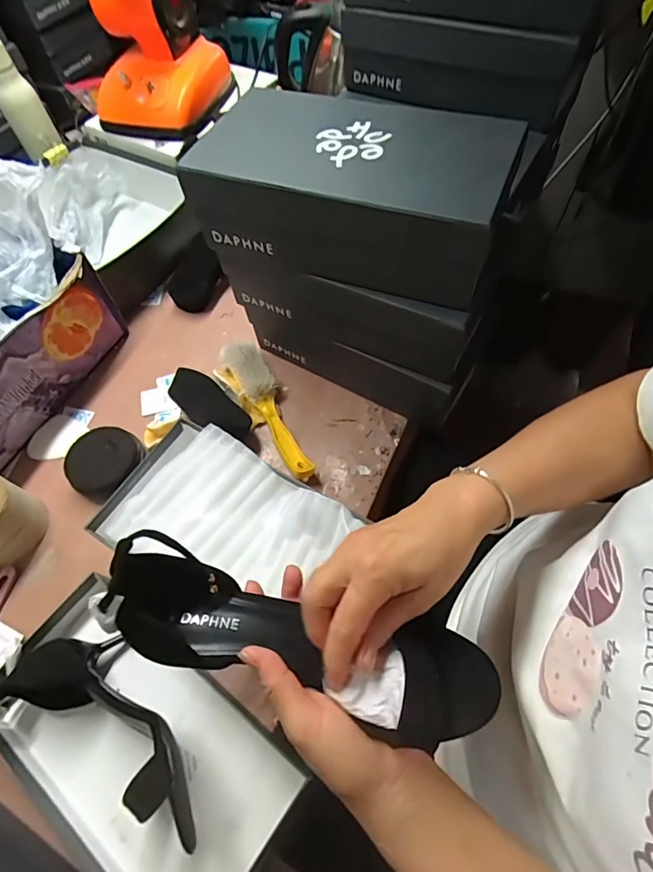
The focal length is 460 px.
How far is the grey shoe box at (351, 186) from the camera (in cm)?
47.0
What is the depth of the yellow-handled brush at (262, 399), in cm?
61.2
